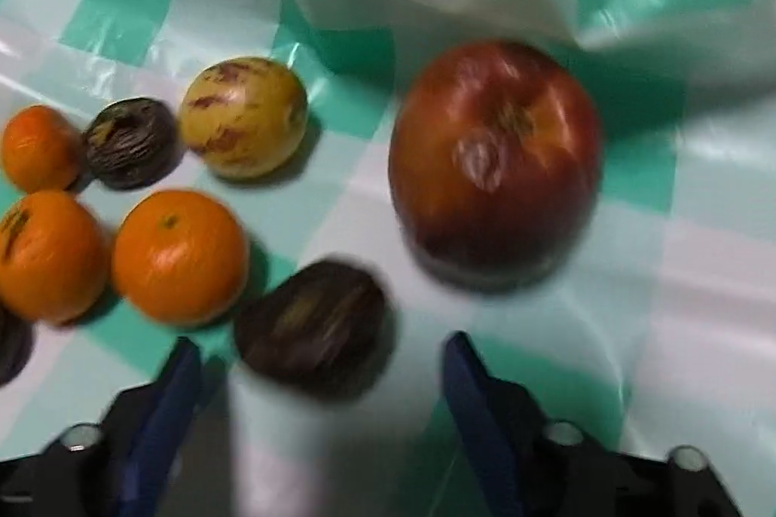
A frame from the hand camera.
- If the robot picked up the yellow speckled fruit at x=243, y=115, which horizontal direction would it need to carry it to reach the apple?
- right
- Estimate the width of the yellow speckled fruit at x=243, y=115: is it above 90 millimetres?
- nope
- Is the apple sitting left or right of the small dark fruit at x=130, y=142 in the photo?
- right
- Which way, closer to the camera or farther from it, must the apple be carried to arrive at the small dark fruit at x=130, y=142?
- farther
